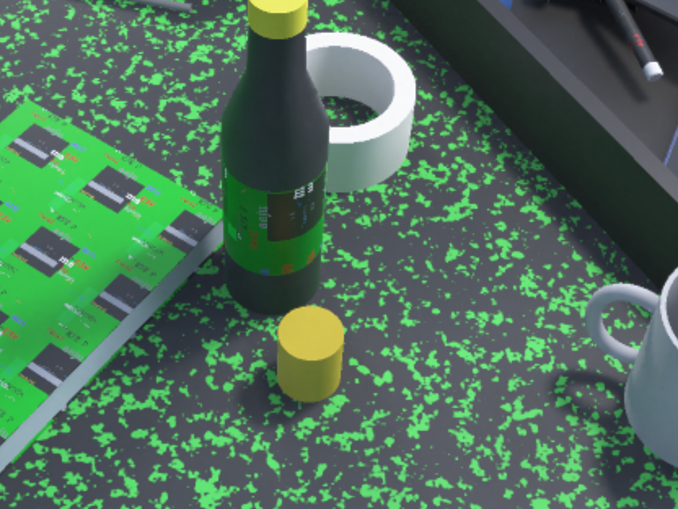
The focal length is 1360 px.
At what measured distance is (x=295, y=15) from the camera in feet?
2.191

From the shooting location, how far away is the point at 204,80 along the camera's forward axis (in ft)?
3.140

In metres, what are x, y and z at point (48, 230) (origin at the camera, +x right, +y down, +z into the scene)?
(-0.178, -0.014, 0.832)

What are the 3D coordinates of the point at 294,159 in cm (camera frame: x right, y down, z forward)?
(-2.4, -5.1, 72.7)

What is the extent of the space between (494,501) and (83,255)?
284 mm

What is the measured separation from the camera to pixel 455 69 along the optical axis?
0.975 metres

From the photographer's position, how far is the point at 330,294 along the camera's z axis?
0.846 m

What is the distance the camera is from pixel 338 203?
2.929 ft

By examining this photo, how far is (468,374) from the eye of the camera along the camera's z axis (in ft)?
2.673

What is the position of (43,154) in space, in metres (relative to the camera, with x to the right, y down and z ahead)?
(-0.190, -0.064, 0.871)

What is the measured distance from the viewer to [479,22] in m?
0.920

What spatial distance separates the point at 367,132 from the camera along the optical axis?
0.867 meters

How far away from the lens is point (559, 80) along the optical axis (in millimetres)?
867
